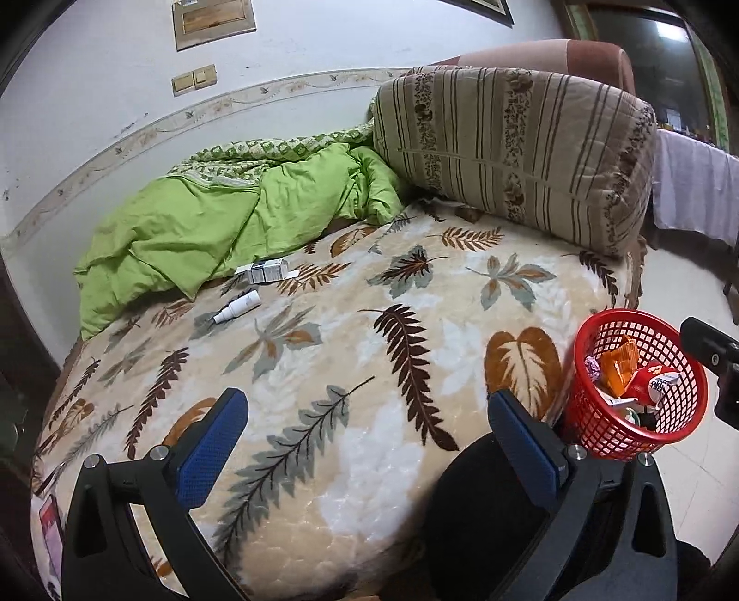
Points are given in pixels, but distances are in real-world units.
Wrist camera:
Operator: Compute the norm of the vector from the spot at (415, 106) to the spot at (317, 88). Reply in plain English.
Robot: ~57.0 centimeters
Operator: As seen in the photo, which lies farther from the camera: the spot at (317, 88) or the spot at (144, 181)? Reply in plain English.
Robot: The spot at (317, 88) is the more distant one.
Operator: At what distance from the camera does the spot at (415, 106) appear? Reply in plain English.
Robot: Roughly 59.8 centimeters.
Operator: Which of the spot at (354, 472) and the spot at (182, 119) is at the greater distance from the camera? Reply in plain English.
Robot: I think the spot at (182, 119).
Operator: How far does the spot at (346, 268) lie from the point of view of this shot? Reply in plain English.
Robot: Around 55.1 centimeters.
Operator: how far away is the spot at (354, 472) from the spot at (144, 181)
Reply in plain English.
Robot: Roughly 109.2 centimeters in a straight line.
